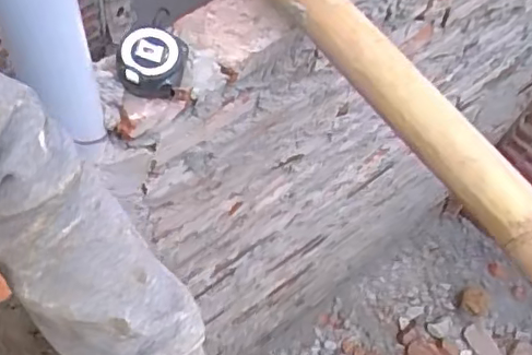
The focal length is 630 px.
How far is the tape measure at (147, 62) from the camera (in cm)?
70.2
